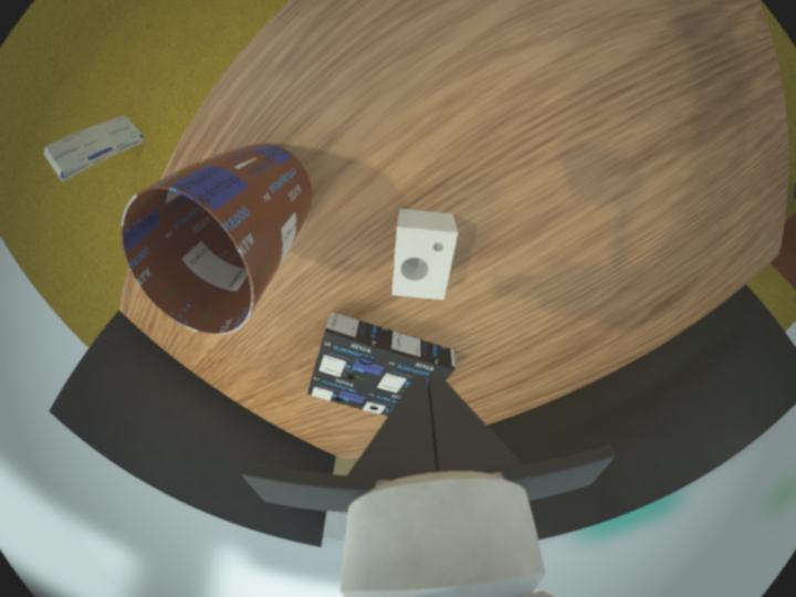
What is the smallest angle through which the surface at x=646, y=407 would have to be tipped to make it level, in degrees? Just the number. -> 90
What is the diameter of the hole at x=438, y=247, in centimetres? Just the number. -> 0.8
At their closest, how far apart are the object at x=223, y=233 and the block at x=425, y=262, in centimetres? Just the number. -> 7.0
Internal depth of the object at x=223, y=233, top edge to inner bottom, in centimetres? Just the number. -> 11.7
